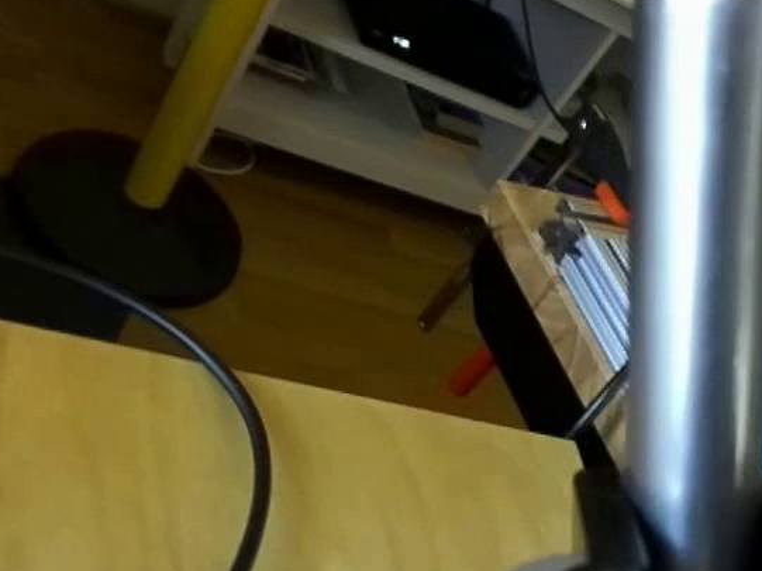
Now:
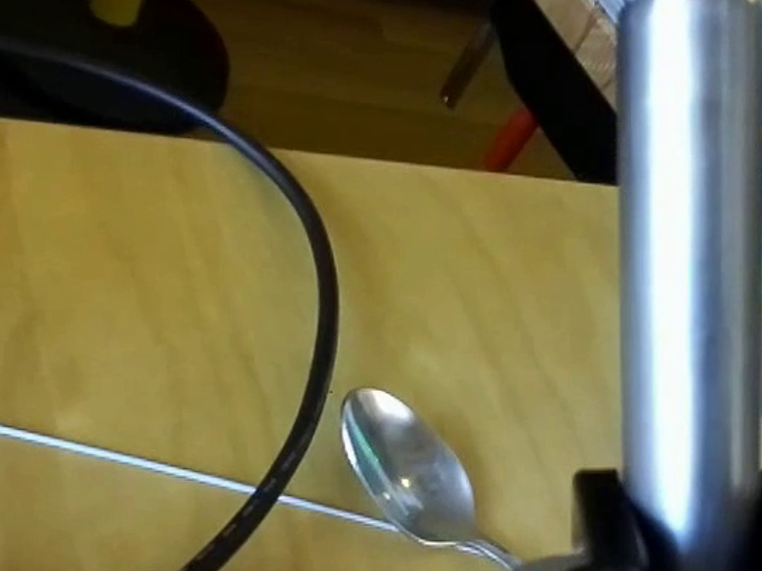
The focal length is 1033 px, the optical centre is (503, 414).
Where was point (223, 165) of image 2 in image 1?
[191, 381]
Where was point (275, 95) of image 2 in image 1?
[279, 284]
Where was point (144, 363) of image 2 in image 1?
[82, 549]
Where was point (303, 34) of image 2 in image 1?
[316, 235]
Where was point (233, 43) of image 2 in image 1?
[249, 234]
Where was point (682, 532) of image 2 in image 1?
moved
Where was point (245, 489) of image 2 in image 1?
out of view
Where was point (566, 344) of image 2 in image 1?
out of view
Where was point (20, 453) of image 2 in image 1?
out of view
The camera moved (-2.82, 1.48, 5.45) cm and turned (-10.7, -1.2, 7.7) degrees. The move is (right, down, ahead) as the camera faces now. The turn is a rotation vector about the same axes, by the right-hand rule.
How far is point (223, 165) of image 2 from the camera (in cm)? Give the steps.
Match in image 1: (191, 381)
Lens distortion: small
Corrected for the turn = (191, 381) rotated by (10.7, 1.2, -7.7) degrees = (194, 228)
Disparity in y = 228 - 165 = 63 px
Pixels from centre = 228 - 414 = -186 px
Depth = (focal length · move down - pixels from centre · move ahead) / disparity = (1033 · 1.48 - (-186) · 5.45) / 63 = (1528.84 - (-1013.7)) / 63 = 2542.54 / 63 = 40.4 cm
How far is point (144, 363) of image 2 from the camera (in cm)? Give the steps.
Match in image 1: (82, 549)
Lens distortion: small
Corrected for the turn = (82, 549) rotated by (10.7, 1.2, -7.7) degrees = (120, 408)
Disparity in y = 408 - 363 = 45 px
Pixels from centre = 408 - 414 = -6 px
Depth = (focal length · move down - pixels from centre · move ahead) / disparity = (1033 · 1.48 - (-6) · 5.45) / 45 = (1528.84 - (-32.7)) / 45 = 1561.54 / 45 = 34.7 cm
